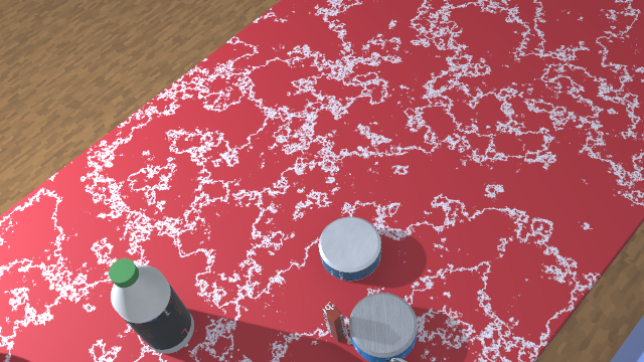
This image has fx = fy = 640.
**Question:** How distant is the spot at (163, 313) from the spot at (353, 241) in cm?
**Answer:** 26.4

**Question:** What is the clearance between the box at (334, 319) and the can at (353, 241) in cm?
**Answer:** 6.0

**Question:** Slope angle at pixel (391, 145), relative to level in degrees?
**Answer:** 0

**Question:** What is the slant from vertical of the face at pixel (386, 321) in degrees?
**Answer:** 90

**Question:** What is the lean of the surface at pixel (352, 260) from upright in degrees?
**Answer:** 90

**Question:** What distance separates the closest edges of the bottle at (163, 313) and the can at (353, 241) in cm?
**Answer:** 18.9

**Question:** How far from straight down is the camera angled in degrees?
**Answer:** 34

